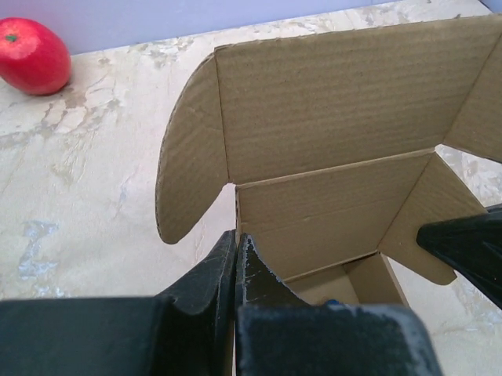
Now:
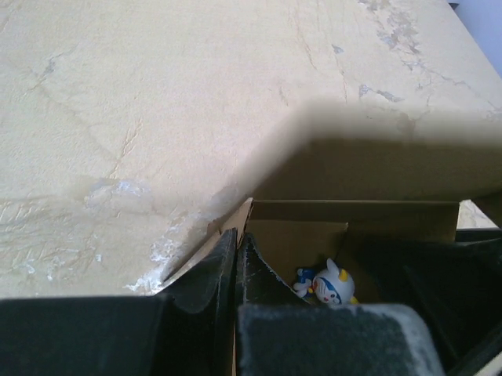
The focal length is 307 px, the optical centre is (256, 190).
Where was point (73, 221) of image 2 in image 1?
hidden
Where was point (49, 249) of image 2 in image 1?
hidden
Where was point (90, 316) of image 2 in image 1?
on the gripper
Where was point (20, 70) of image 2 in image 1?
[102, 203]
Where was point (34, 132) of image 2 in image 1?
[123, 257]
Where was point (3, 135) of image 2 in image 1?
[102, 266]
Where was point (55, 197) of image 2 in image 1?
hidden
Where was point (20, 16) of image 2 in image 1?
[93, 154]
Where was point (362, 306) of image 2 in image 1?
on the gripper
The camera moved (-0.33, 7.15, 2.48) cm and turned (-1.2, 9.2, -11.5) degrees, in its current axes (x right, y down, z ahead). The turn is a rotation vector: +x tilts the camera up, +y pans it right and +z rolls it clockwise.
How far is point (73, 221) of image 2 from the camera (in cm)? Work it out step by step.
Same point in image 1: hidden, so can't triangulate
Depth by eye ≈ 21.7 cm
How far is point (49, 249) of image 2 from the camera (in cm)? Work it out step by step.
Same point in image 1: hidden, so can't triangulate
Depth by eye ≈ 20.5 cm
